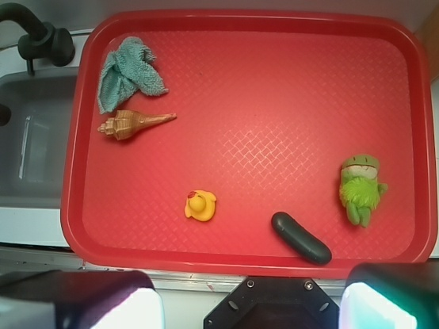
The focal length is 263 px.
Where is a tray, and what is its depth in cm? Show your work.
Position in the image: (254, 48)
Opposite edges: (70, 136), (433, 149)
Apparent size = √((433 − 70)² + (149 − 136)²) = 363 px
Actual size ≈ 41.9 cm
Depth = focal length × actual size ÷ apparent size = 263 × 41.9 ÷ 363 = 30.4 cm
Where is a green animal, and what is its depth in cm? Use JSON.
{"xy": [361, 188], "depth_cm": 26.1}
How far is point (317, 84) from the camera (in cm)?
31.0
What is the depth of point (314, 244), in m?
0.263
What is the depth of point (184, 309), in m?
0.286
